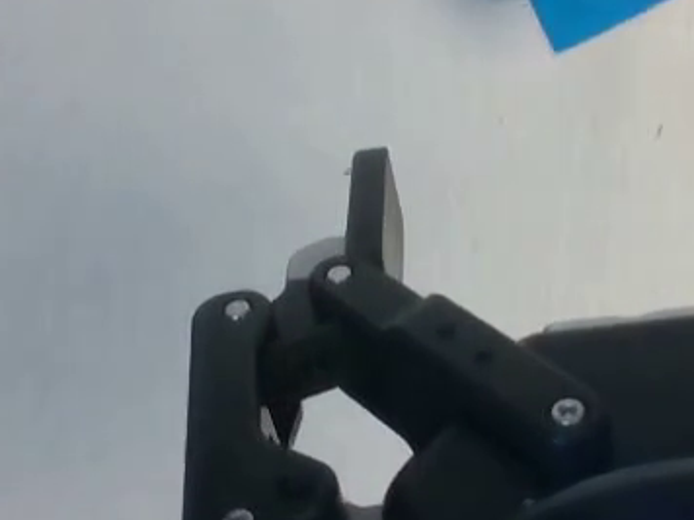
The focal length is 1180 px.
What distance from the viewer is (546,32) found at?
1.095 feet

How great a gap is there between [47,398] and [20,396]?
0.42 inches

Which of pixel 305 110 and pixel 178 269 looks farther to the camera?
pixel 178 269

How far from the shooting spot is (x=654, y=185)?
431 mm

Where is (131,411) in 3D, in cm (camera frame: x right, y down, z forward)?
(-8.9, 6.3, 49.7)

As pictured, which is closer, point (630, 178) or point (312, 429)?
point (630, 178)

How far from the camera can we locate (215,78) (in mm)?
413

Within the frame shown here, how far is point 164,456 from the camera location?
51.0 centimetres

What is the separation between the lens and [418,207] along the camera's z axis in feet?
1.44

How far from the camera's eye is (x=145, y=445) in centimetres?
50.6

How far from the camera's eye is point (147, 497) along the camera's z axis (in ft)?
1.72

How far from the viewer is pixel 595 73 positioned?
0.41 meters

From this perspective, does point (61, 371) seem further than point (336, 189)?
Yes

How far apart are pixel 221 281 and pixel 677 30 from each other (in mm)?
192

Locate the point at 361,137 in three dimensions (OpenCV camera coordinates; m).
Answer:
(0.005, -0.044, 0.424)

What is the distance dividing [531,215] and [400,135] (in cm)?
5.9

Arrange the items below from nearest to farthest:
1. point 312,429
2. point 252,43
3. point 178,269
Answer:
point 252,43, point 178,269, point 312,429

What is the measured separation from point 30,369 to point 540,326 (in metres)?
0.20

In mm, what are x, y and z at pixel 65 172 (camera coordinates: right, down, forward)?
(-100, -31, 435)

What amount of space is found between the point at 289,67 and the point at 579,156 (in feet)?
0.35

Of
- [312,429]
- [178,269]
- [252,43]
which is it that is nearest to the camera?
[252,43]

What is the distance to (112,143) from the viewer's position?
16.85 inches

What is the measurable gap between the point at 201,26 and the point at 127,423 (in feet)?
0.59
